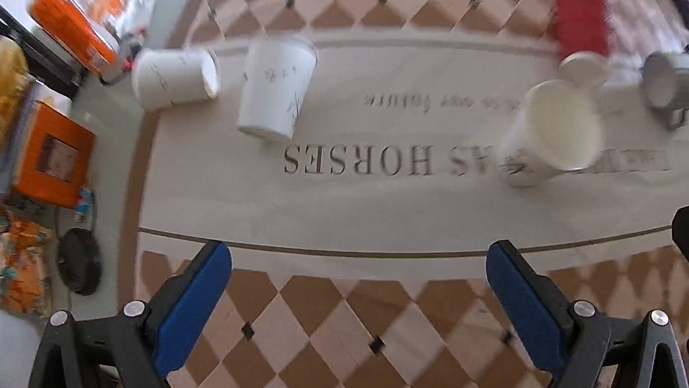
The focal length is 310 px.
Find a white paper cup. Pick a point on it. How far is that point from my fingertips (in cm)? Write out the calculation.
Where the fingertips would meet: pixel (355, 232), depth ≈ 13.1 cm
White paper cup: pixel (279, 66), depth ≈ 27.9 cm
Forward = object depth - fingertip depth = 27.9 - 13.1 = 14.8 cm
Right of the fingertips ≈ -7.2 cm
Down from the fingertips ≈ -11.3 cm
Distance = sqrt(forward^2 + right^2 + down^2) = sqrt(14.8^2 + (-7.2)^2 + (-11.3)^2) = 20.0 cm
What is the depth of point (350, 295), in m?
0.262
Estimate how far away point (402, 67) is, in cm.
33.7
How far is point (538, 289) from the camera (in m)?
0.077
